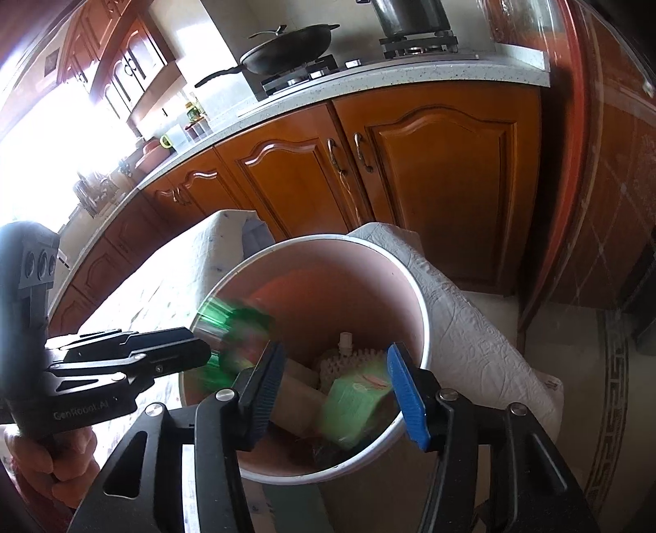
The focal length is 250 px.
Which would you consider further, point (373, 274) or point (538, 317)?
point (538, 317)

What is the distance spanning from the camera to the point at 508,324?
0.69 metres

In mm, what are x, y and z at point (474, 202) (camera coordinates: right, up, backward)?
(344, 191, -523)

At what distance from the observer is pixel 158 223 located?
4.120ft

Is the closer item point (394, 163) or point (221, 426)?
point (221, 426)

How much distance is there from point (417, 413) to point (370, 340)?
0.713 feet

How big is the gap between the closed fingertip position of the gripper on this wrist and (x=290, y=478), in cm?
7.6

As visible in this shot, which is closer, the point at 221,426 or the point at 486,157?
the point at 221,426

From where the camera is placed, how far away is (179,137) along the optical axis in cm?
119.4

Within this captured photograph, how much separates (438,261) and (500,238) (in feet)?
0.74

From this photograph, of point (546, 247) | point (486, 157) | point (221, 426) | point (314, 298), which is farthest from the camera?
point (546, 247)

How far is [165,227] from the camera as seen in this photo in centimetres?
130.0

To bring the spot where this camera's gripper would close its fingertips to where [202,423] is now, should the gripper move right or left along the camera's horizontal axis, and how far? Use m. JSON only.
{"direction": "left", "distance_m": 0.040}

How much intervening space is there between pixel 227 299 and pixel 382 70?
1.556ft

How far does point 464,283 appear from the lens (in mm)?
774

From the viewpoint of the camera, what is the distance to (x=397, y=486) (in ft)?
0.76

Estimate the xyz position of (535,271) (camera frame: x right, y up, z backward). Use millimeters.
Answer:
(579, 28, -552)

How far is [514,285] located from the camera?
0.70 metres

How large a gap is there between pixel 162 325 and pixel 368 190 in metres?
0.57

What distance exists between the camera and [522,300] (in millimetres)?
657

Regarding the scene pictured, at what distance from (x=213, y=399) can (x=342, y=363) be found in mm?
211

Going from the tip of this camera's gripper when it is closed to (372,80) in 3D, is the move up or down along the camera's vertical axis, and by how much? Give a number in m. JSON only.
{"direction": "up", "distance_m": 0.419}

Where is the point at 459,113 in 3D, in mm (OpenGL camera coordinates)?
(246, 326, -366)

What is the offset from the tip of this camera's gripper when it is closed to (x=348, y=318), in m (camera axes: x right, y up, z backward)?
(0.016, -0.006, -0.159)

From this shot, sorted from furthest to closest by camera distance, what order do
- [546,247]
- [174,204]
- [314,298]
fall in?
[174,204], [546,247], [314,298]

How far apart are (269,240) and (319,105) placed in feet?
1.08

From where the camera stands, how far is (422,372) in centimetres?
9.2
